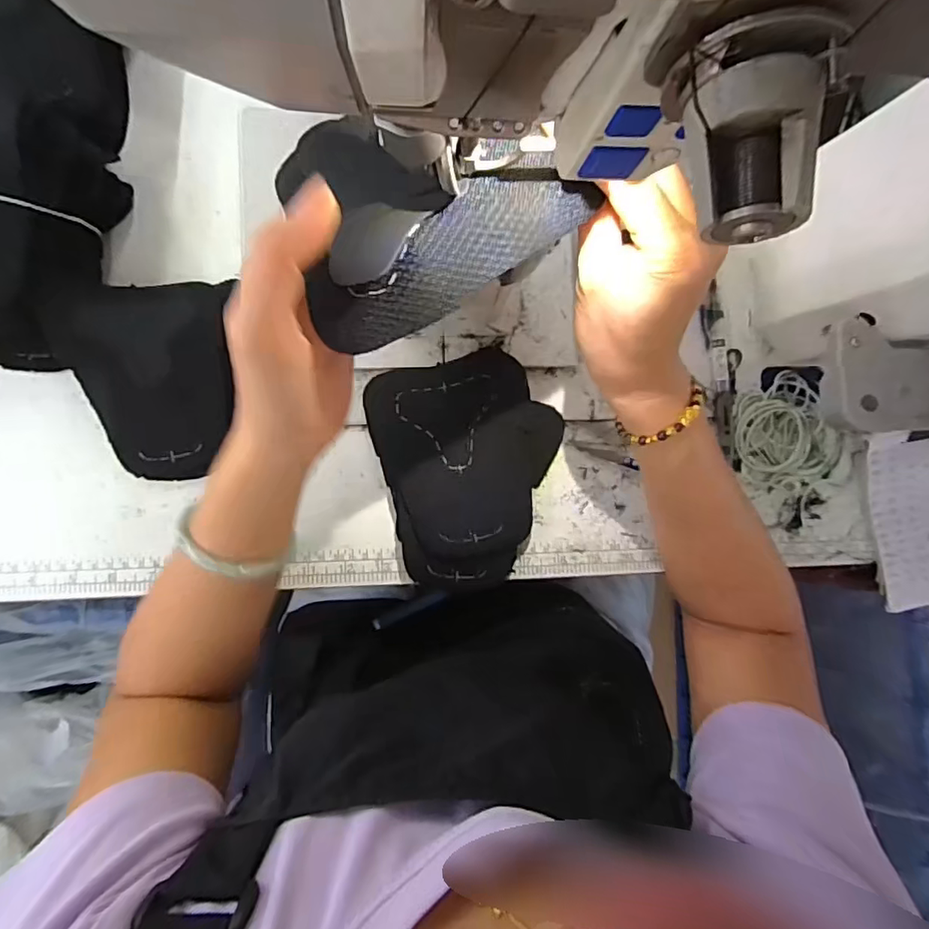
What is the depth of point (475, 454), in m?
0.374
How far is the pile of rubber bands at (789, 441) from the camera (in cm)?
42.3
